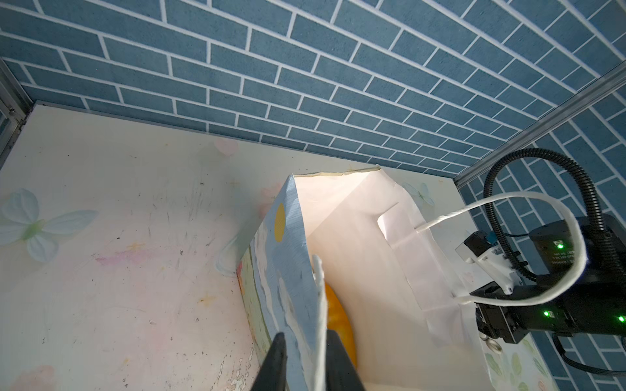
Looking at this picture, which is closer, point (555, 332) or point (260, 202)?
point (555, 332)

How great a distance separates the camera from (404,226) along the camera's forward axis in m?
0.213

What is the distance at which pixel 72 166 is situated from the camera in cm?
36.5

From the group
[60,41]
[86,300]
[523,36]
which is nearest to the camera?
[86,300]

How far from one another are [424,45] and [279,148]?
359mm

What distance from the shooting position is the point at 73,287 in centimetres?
29.9

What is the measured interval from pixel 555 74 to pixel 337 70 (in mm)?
522

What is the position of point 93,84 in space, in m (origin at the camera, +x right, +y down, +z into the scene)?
(-0.386, -0.221, 0.403)

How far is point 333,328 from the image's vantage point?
30.0 centimetres

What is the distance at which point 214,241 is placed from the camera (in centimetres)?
39.7

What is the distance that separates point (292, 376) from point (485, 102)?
73.4 cm

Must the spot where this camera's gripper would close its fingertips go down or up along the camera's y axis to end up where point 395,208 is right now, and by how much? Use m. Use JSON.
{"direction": "up", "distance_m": 0.055}

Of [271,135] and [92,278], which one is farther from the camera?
[271,135]

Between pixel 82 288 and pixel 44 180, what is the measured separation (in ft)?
0.594

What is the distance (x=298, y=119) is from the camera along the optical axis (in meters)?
0.534

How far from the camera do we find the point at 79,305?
0.962 ft

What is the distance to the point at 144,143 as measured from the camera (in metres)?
0.431

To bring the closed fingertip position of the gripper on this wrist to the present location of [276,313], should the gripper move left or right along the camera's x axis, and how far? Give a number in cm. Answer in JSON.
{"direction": "left", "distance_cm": 2.4}

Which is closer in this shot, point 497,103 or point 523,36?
point 523,36

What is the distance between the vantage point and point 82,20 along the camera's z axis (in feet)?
1.072

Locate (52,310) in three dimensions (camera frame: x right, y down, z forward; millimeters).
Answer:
(-325, 116, 282)

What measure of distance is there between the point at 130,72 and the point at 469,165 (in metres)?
0.996

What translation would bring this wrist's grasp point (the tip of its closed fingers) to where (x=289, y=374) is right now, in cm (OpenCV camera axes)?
(-1.2, 6.8, 7.9)

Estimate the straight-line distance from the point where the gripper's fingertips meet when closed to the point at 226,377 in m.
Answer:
0.305

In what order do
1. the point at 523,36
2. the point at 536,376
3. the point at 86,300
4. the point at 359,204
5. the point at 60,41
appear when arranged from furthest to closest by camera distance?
1. the point at 536,376
2. the point at 523,36
3. the point at 60,41
4. the point at 86,300
5. the point at 359,204

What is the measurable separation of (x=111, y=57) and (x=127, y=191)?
212mm

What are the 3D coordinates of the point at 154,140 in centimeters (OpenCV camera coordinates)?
(-30.2, -13.5, 44.1)
